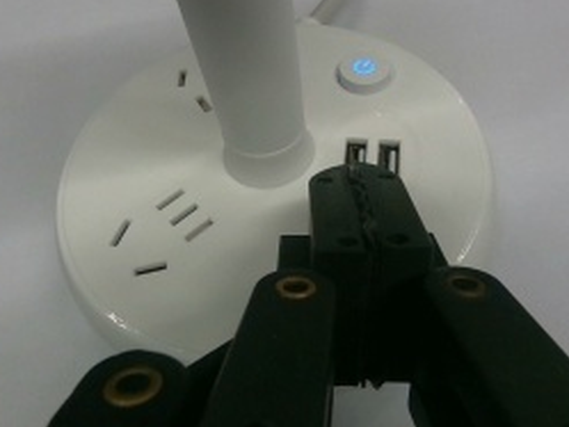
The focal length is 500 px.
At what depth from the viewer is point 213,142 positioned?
137 millimetres

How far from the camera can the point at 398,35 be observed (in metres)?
0.201

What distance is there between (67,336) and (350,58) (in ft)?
0.380

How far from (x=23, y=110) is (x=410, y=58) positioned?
0.498 feet

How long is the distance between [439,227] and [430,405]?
0.053 m

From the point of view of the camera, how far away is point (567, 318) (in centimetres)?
13.0

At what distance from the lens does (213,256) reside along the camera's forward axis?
11.8 centimetres

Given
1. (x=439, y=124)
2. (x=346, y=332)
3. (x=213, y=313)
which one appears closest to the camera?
(x=346, y=332)

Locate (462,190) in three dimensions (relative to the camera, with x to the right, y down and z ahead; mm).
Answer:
(44, -6, 121)

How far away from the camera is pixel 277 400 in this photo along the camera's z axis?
0.053 metres

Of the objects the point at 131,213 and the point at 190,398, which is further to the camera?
the point at 131,213

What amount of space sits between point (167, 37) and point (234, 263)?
0.140 meters

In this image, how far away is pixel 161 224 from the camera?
0.408 ft

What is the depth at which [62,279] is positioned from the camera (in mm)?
155

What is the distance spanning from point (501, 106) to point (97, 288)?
0.476 feet

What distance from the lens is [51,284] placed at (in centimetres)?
15.5

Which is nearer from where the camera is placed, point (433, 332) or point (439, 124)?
point (433, 332)

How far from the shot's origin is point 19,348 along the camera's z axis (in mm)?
144

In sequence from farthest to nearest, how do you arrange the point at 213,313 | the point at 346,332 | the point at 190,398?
the point at 213,313
the point at 346,332
the point at 190,398

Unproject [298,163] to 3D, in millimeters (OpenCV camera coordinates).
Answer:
(4, -13, 127)

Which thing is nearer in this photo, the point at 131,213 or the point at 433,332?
the point at 433,332

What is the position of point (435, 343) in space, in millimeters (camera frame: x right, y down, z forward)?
(21, 18, 69)

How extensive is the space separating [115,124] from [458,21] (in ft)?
0.477
